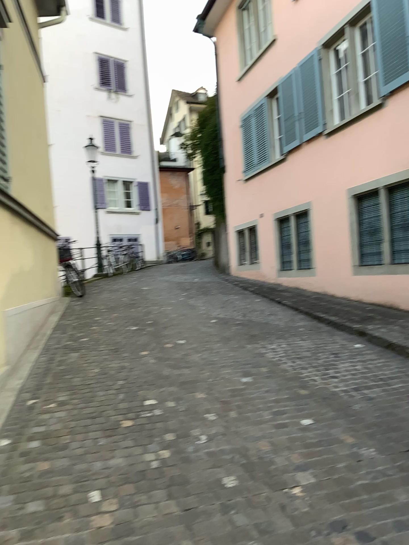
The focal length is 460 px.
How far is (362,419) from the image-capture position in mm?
3244

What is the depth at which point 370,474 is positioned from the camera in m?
2.57

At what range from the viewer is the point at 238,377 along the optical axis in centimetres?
415

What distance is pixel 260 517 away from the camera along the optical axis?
87.2 inches

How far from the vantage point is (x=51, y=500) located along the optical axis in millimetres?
2365

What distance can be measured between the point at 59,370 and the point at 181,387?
4.10ft

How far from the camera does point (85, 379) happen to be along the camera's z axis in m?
4.13

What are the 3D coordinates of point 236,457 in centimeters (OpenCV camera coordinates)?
(19, 113, 276)

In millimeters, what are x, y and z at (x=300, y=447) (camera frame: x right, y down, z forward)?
(598, 1108, 2869)

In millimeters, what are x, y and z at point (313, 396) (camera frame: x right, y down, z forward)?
(867, 1007, 3670)

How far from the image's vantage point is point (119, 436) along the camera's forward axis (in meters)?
3.04

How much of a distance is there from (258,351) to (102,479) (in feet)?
8.80

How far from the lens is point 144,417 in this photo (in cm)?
334

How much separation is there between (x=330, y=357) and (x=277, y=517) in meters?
2.64

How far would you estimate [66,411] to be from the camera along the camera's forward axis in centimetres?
345
